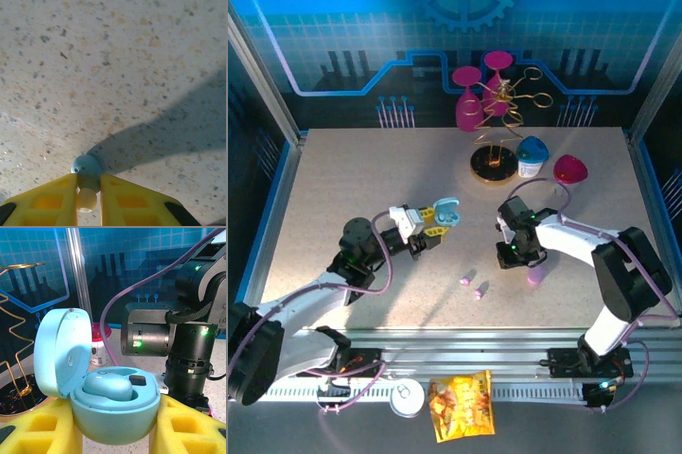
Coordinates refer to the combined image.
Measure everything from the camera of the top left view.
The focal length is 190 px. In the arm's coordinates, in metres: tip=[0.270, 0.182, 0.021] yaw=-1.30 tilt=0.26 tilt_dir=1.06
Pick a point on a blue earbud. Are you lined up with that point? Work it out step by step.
Blue earbud: pixel (85, 167)
Spot straight below the gripper: (89, 182)
Error right in the picture ≈ -0.003 m
Error up in the picture ≈ 0.006 m
Picture right, in the arm's axes = (cos(yaw), sin(yaw)) = (cos(-1.30), sin(-1.30)) = (0.267, -0.964)
Picture up, in the arm's axes = (-sin(yaw), cos(yaw)) = (0.964, 0.267)
Move = error right * picture right + error up * picture up = -0.003 * (0.267, -0.964) + 0.006 * (0.964, 0.267) = (0.005, 0.004) m
Goal = tip + move = (0.270, 0.182) + (0.005, 0.004) = (0.275, 0.186) m
Distance to move = sqrt(0.005^2 + 0.004^2) = 0.006 m
Lined up (within 0.02 m)? 0.006 < 0.02, so yes
